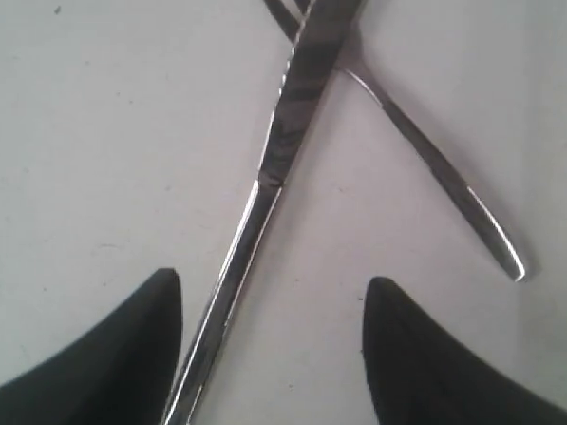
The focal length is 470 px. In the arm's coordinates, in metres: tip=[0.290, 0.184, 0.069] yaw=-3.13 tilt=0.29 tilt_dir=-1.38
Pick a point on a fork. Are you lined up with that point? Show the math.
Fork: pixel (351, 64)
Where the gripper would land: (282, 277)
Gap right in the image ≈ 0.025 m
Gap up in the image ≈ 0.081 m
Image right, in the arm's axes = (cos(yaw), sin(yaw)) = (cos(-3.13), sin(-3.13)) = (-1.000, -0.012)
Image up, in the arm's axes = (-sin(yaw), cos(yaw)) = (0.012, -1.000)
Move = gap right · image right + gap up · image up = 0.025 · (-1.000, -0.012) + 0.081 · (0.012, -1.000) = (-0.024, -0.081) m
New position = tip + move = (0.290, 0.184) + (-0.024, -0.081) = (0.266, 0.103) m
Distance to move = √((-0.024)² + (-0.081)²) = 0.084 m
Lined up (within 0.02 m)? 0.084 ≥ 0.02, so no
